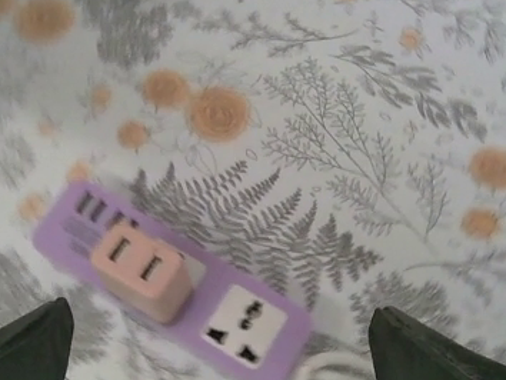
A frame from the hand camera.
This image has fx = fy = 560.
Using clock directions with 12 straight ahead, is the pink plug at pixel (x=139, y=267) nearer 3 o'clock or 9 o'clock for someone behind the camera facing the same way?
[a] 9 o'clock [b] 3 o'clock
-> [a]
Which thirds line could the pink plug reach without crossing the centre of the frame: right or left?
[a] left [b] right
-> [a]
Hit the socket strip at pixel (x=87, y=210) sideways toward the nearest side edge of the frame. Which way is that, right or left?
[a] right [b] left
-> [b]
